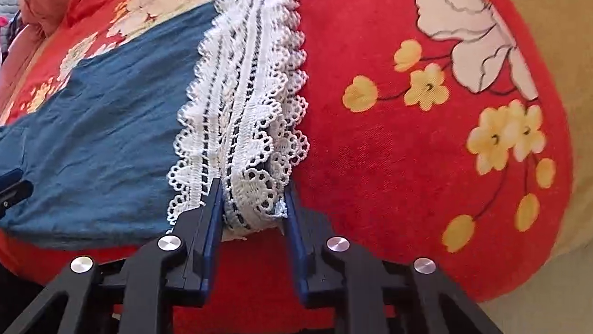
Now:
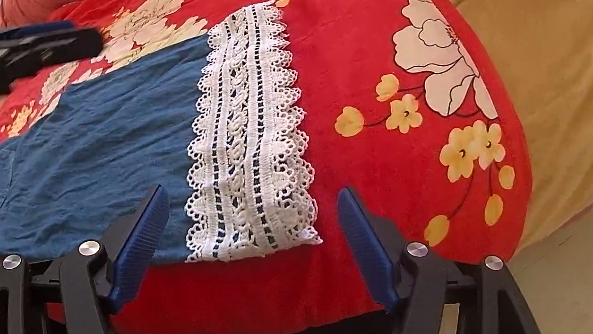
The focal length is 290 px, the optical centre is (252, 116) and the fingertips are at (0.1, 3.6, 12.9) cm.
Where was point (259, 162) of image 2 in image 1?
[239, 129]
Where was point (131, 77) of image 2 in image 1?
[138, 48]
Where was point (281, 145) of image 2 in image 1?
[266, 109]
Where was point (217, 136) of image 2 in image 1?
[210, 101]
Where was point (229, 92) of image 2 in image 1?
[227, 55]
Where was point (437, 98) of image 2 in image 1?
[467, 70]
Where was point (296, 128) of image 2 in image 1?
[294, 94]
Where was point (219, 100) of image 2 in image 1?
[217, 63]
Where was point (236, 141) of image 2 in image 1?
[227, 107]
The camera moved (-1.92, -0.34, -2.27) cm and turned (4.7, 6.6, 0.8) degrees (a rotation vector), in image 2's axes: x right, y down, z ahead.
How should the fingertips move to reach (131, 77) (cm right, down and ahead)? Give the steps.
In image 1: (138, 48)
Lens distortion: small
Without the rotation = (138, 48) rotated by (-4.7, -6.6, -0.8) degrees = (99, 72)
Parallax in x = 99 - 131 = -32 px
Pixels from centre = 99 - 252 = -153 px
Depth = (focal length · move right - pixels from centre · move ahead) / parallax = (290 · (-1.92) - (-153) · (-2.27)) / (-32) = (-556.8 - 347.31) / (-32) = -904.11 / (-32) = 28.3 cm
Right of the camera ≈ -12.6 cm
Down from the camera ≈ -4.0 cm
From the fingertips = (right, down, depth) - fingertips = (-12.6, -4.0, 28.3) - (0.1, 3.6, 12.9) = (-12.7, -7.6, 15.4) cm
Would closing now pinch that exact spot? no
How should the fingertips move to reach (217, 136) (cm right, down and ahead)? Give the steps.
In image 1: (210, 101)
Lens distortion: small
Without the rotation = (210, 101) rotated by (-4.7, -6.6, -0.8) degrees = (175, 126)
Parallax in x = 175 - 217 = -42 px
Pixels from centre = 175 - 252 = -77 px
Depth = (focal length · move right - pixels from centre · move ahead) / parallax = (290 · (-1.92) - (-77) · (-2.27)) / (-42) = (-556.8 - 174.79) / (-42) = -731.59 / (-42) = 17.4 cm
Right of the camera = (x - centre x) · depth / focal length = (217 - 252) · 17.4 / 290 = -2.1 cm
Down from the camera = (y - centre y) · depth / focal length = (136 - 116) · 17.4 / 290 = 1.2 cm
From the fingertips = (right, down, depth) - fingertips = (-2.1, 1.2, 17.4) - (0.1, 3.6, 12.9) = (-2.2, -2.4, 4.5) cm
Would closing now pinch that exact spot? no
